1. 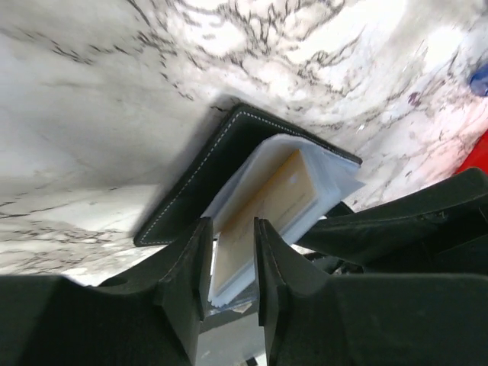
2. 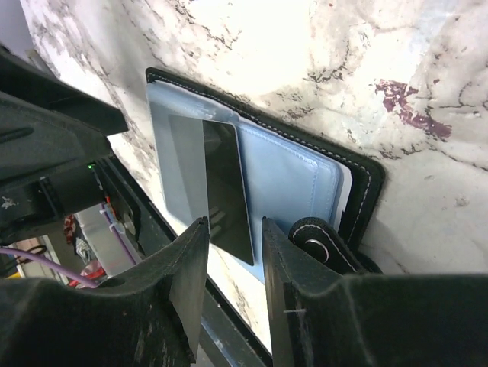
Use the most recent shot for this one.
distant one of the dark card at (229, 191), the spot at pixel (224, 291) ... The spot at pixel (224, 291)
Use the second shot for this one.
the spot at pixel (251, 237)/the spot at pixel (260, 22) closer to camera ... The spot at pixel (260, 22)
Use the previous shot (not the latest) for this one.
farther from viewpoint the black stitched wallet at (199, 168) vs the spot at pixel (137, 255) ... The spot at pixel (137, 255)
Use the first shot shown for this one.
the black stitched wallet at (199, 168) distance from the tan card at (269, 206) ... 4.2 centimeters
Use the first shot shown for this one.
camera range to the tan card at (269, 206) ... 16.1 centimeters
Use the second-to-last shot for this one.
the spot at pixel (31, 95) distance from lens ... 9.4 centimeters
